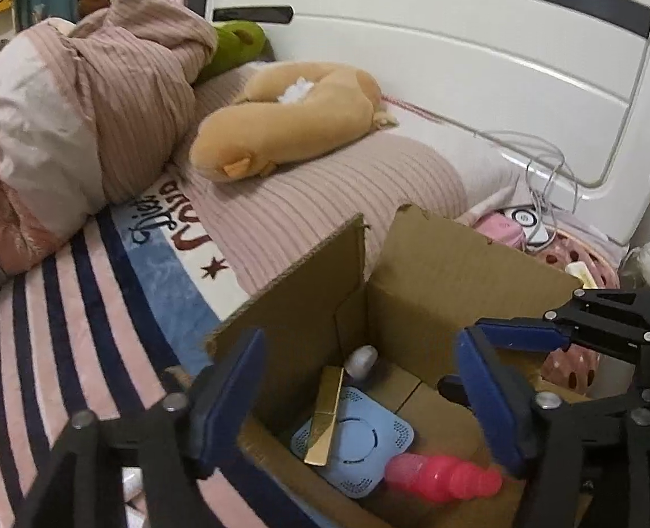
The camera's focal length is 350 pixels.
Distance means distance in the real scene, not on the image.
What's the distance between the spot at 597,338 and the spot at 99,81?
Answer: It's about 636 mm.
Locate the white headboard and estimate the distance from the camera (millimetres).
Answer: 477,43, 463 mm
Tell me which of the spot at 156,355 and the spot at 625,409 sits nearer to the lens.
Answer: Should be the spot at 625,409.
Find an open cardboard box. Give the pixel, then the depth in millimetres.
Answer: 437,288, 241 mm
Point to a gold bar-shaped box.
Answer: 326,419
